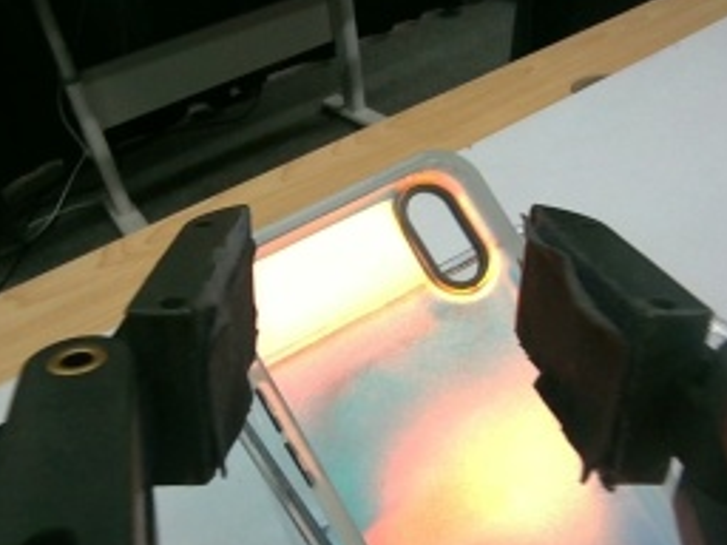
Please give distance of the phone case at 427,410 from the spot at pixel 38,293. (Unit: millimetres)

Approximately 265 mm

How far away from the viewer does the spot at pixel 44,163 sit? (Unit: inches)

Approximately 58.6 in

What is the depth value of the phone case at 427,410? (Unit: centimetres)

Approximately 13.2 cm

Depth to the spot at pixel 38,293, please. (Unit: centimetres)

Approximately 32.0 cm

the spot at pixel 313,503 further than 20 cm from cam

No

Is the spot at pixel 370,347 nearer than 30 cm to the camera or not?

Yes

